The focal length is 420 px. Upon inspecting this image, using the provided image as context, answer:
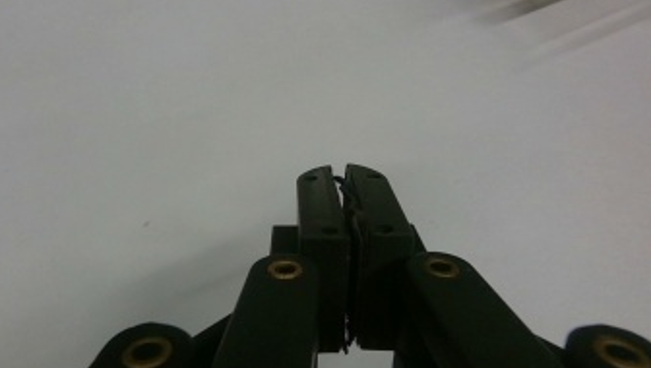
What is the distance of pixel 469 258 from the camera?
190 millimetres

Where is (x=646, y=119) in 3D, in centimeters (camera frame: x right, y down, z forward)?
(17.4, -3.5, 23.9)

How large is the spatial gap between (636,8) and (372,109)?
200 millimetres

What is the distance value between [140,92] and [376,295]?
199 mm

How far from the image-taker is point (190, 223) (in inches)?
7.45

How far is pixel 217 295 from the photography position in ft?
0.569

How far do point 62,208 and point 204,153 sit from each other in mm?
71

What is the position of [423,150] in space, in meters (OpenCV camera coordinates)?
(0.050, -0.017, 0.219)

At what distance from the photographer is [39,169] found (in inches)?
7.80

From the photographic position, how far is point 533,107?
239 mm

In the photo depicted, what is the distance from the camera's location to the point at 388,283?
0.080 meters

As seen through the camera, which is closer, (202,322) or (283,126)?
(202,322)

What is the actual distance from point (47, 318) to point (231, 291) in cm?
7.6

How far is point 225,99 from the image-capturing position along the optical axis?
228 millimetres

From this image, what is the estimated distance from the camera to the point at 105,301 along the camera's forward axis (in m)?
0.169

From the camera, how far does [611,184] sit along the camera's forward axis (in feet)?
0.707

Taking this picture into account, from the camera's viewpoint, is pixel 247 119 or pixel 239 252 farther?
pixel 247 119

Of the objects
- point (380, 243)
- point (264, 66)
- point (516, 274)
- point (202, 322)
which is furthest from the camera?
point (264, 66)

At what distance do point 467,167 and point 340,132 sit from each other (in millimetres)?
67

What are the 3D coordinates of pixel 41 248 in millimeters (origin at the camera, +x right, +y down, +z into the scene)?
(-127, 29, 178)

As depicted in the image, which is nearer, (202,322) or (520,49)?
(202,322)

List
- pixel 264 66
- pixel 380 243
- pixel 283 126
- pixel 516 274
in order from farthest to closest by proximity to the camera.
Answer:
pixel 264 66 > pixel 283 126 > pixel 516 274 > pixel 380 243

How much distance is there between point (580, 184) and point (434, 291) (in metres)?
0.181
